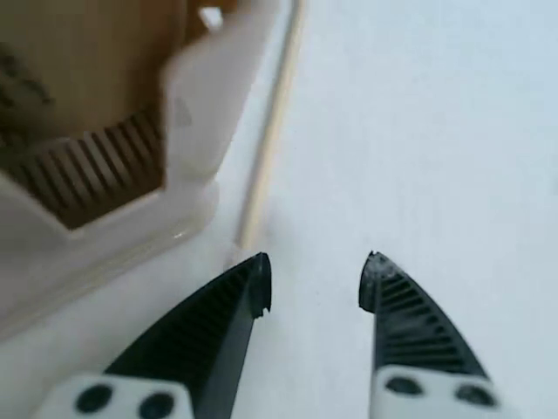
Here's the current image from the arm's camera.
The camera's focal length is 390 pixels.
How far away from the viewer does the pale chopstick at pixel x=268, y=131 sit?
Answer:
It's 172 mm away.
How far away from the viewer does point x=199, y=270 sit?
Answer:
It's 145 mm away.
How far away from the viewer does point x=460, y=304 sit?
Answer:
It's 174 mm away.
